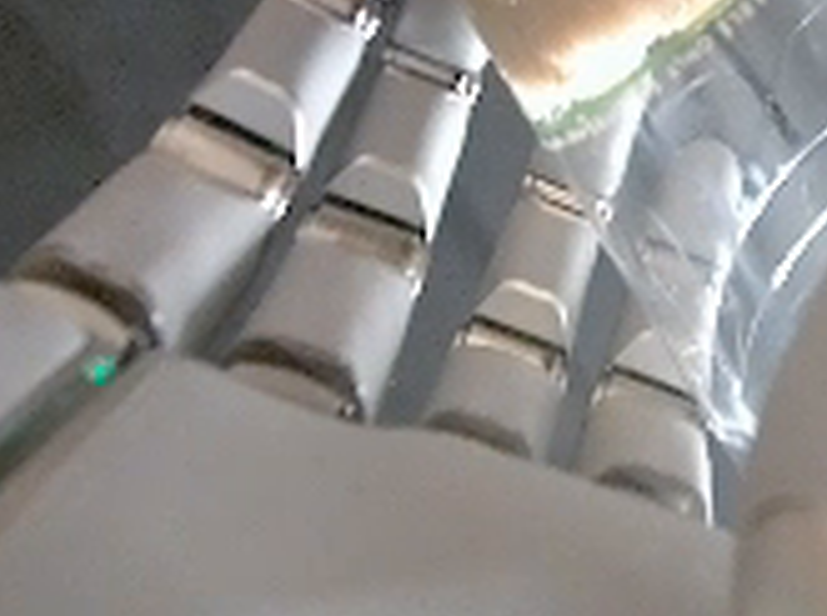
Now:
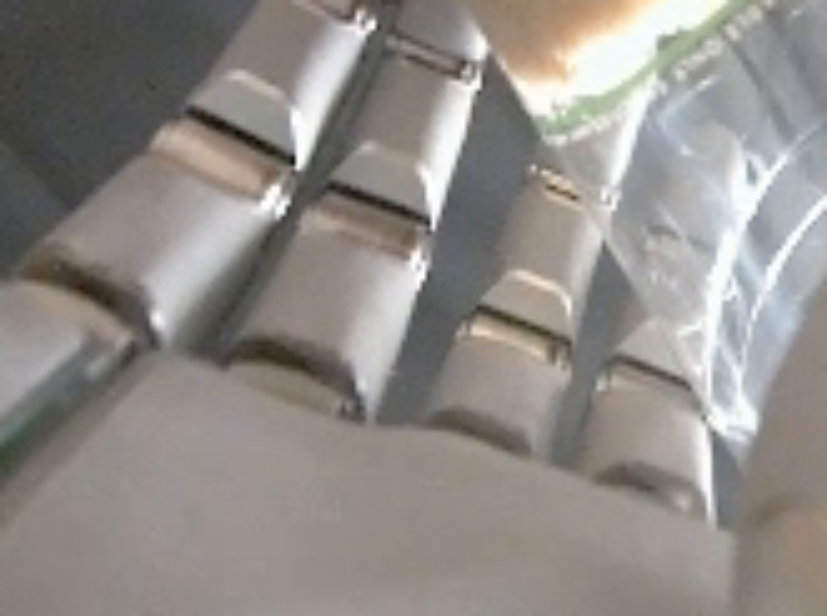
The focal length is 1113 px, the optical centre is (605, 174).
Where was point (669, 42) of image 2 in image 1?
moved
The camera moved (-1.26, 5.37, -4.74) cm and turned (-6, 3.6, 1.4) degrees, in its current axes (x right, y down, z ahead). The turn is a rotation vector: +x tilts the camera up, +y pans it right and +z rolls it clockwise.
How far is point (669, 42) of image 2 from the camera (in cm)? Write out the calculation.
In image 1: it moved, so can't triangulate
Depth ≈ 11.8 cm
